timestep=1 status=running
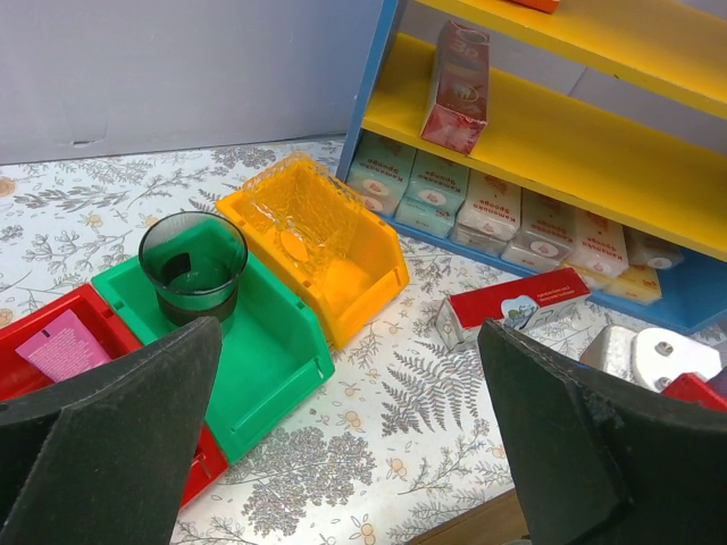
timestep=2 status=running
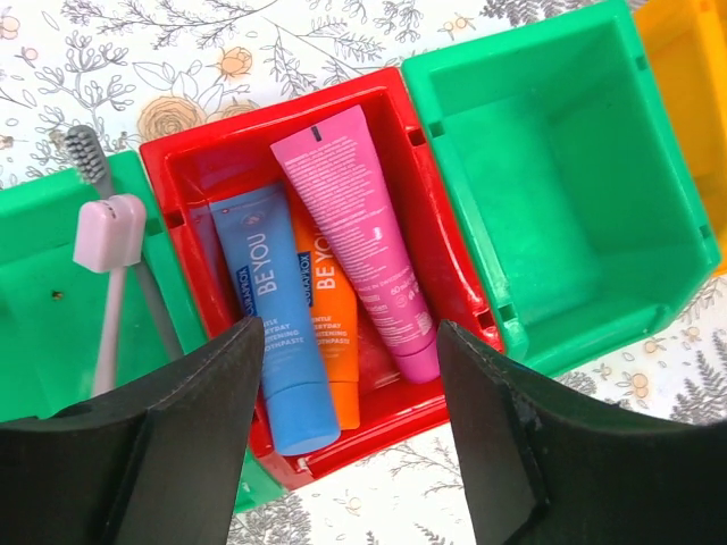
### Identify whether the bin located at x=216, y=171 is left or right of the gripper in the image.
Hmm, left.

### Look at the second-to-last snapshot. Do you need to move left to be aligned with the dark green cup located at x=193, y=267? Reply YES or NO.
YES

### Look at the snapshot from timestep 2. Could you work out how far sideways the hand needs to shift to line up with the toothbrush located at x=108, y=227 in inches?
3.6 inches left or so.

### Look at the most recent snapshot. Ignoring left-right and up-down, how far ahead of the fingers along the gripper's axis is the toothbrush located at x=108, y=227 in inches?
1.5 inches ahead.

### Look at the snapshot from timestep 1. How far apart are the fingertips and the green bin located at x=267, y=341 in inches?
12.1 inches away.

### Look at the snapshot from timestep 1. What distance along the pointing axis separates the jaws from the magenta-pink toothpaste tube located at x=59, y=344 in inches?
The magenta-pink toothpaste tube located at x=59, y=344: 3.6 inches.

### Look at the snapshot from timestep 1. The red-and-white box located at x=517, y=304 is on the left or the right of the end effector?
The answer is right.

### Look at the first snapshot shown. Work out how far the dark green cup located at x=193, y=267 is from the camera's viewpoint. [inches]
The dark green cup located at x=193, y=267 sits about 16.3 inches away.

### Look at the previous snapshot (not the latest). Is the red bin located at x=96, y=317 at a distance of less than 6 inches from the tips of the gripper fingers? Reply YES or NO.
NO

